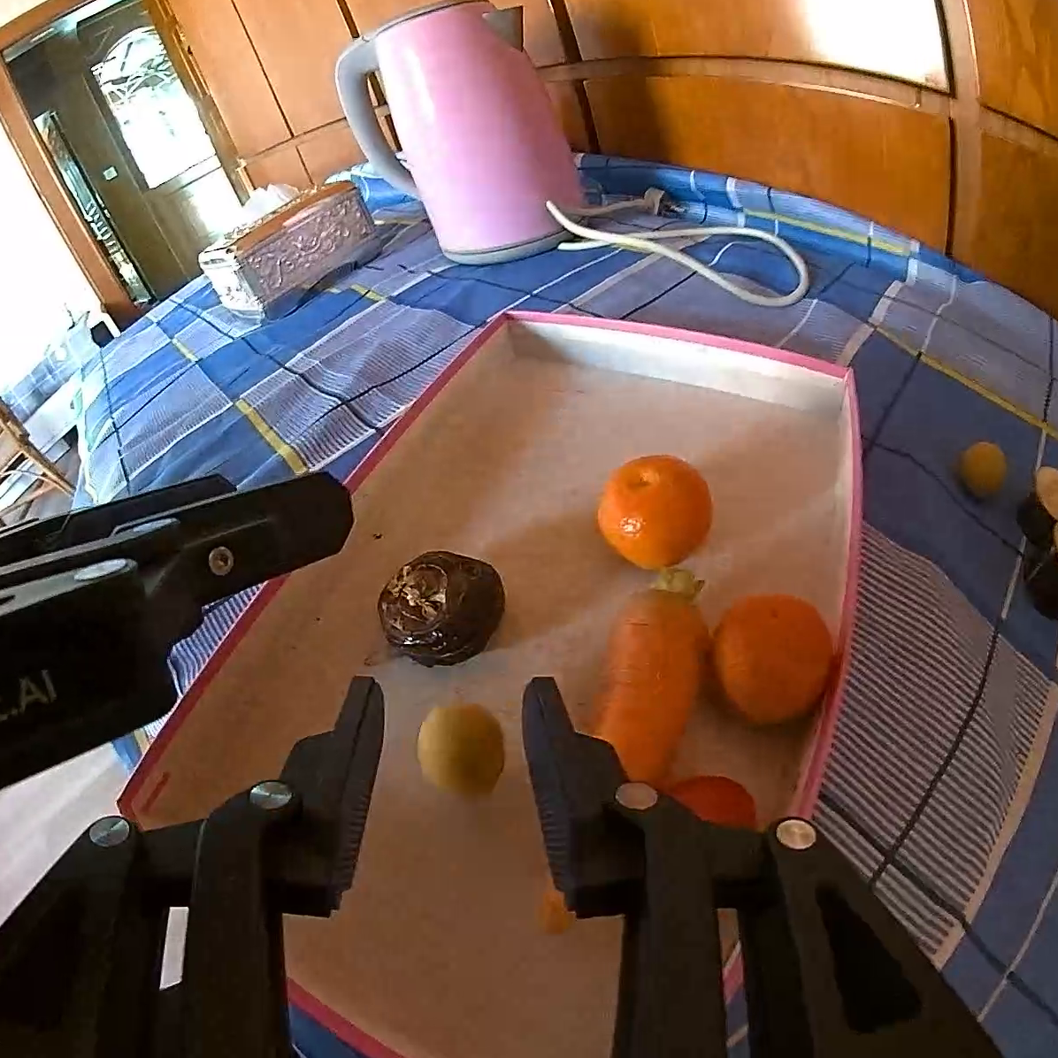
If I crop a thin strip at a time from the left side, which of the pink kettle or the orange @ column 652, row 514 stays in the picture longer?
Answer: the orange
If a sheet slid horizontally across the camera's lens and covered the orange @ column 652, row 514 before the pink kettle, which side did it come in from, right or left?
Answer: right
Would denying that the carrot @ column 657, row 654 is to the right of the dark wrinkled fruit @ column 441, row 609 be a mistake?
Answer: yes
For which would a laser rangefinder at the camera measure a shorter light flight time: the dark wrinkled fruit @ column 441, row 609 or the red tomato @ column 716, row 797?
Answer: the red tomato
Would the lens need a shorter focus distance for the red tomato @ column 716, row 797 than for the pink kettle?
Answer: yes
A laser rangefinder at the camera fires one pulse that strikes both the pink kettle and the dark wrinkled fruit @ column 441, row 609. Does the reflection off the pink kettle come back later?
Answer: yes
